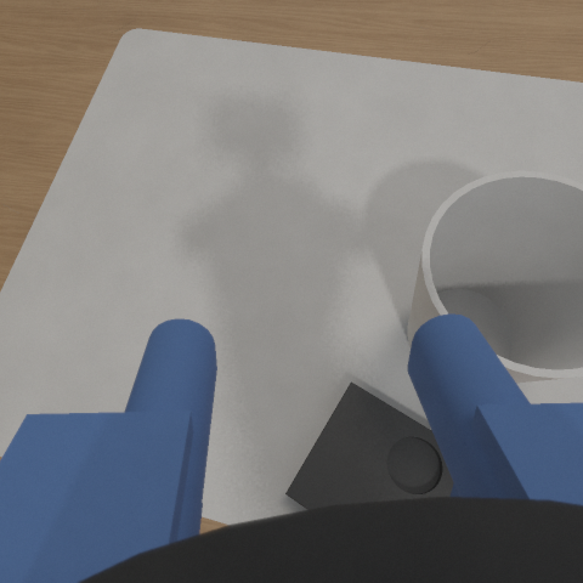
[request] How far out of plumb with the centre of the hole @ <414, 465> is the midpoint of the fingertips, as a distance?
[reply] 5 centimetres
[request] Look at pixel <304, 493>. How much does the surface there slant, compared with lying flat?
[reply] 0°
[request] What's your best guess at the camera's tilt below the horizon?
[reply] 69°
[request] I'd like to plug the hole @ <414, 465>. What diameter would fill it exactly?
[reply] 3 centimetres
